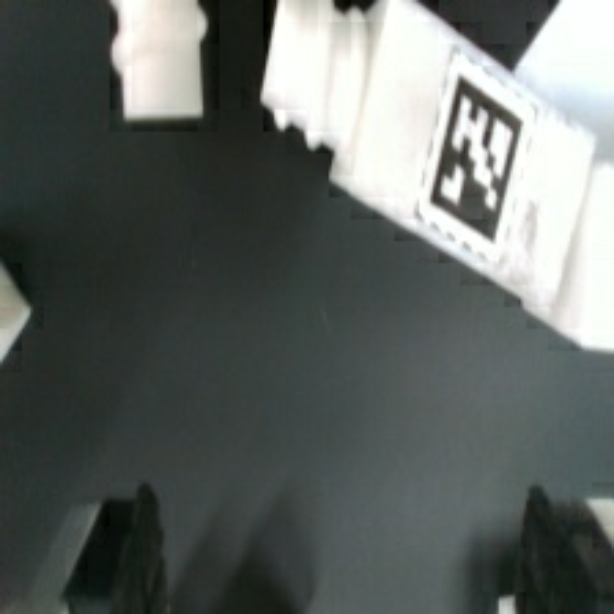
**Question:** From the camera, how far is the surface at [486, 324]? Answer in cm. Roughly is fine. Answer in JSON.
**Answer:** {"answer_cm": 15}

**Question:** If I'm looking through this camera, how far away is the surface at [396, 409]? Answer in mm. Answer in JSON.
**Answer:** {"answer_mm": 154}

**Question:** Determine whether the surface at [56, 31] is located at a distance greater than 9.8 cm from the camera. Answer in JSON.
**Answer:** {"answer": true}

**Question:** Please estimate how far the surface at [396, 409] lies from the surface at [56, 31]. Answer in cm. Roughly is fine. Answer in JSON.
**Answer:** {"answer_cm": 13}

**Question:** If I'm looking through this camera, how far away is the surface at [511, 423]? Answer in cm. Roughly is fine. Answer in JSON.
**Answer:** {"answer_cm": 16}

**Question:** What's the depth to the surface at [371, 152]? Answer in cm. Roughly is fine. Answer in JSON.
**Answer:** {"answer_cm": 11}

